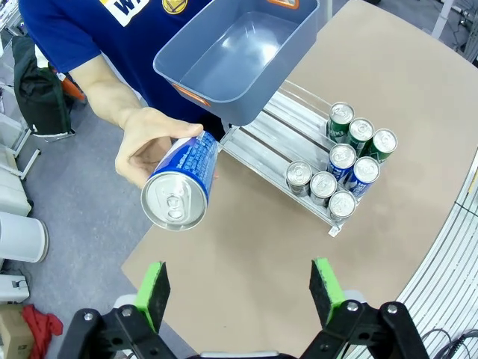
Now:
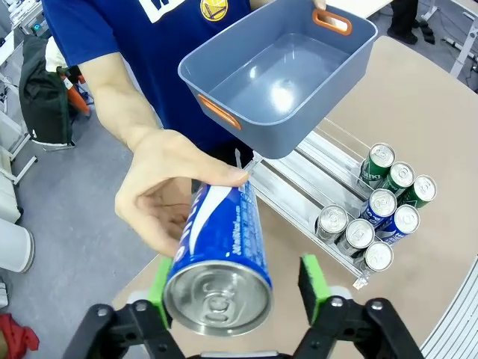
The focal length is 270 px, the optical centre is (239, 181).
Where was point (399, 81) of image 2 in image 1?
[368, 40]
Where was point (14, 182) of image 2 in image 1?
[21, 177]
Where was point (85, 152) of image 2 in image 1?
[86, 137]
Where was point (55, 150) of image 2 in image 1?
[57, 140]
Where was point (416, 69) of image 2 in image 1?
[385, 28]
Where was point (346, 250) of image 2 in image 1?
[316, 201]
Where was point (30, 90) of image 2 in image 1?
[25, 88]
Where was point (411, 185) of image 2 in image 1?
[371, 139]
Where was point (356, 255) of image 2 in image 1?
[326, 205]
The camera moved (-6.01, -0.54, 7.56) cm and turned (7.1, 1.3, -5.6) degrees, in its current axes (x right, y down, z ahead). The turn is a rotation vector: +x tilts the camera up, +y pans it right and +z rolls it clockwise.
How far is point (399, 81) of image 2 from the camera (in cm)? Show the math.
Same point in image 1: (368, 40)
Lens distortion: too large to triangulate
Estimated depth ≈ 66.7 cm
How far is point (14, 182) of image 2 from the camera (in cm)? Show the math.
Same point in image 1: (21, 177)
Lens distortion: too large to triangulate
Estimated depth ≈ 195.9 cm
